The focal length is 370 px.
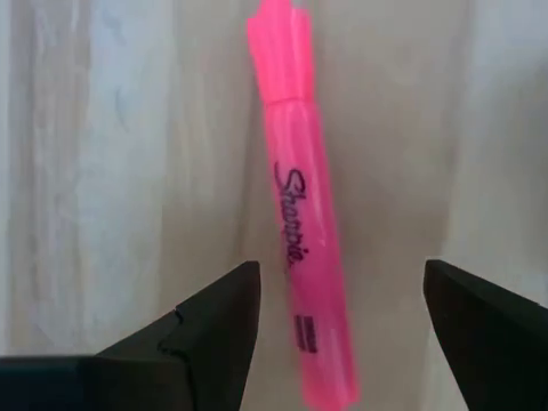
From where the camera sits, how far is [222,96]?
118 mm

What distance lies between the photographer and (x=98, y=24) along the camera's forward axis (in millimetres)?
116

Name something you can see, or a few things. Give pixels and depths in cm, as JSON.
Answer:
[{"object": "pink marker", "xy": [301, 228], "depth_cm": 10.3}]

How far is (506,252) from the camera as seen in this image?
0.123 m

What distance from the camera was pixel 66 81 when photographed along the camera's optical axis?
0.118 meters

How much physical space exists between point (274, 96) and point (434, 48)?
5.8 centimetres

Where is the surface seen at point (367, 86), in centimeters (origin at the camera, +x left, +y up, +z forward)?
(-3.0, 3.9, 11.8)

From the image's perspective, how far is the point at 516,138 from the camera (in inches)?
4.69

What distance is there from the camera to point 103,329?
0.126 metres

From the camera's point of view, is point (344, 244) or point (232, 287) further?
point (344, 244)

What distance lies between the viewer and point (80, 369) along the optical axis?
37mm

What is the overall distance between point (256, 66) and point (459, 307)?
83 mm

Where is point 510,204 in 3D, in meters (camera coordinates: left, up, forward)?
(-0.082, 0.000, 0.121)

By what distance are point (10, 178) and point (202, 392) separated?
97 mm

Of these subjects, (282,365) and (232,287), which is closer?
(232,287)

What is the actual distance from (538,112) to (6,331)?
0.191 meters

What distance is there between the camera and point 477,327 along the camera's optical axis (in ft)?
0.245

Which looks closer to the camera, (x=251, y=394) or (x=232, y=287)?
(x=232, y=287)
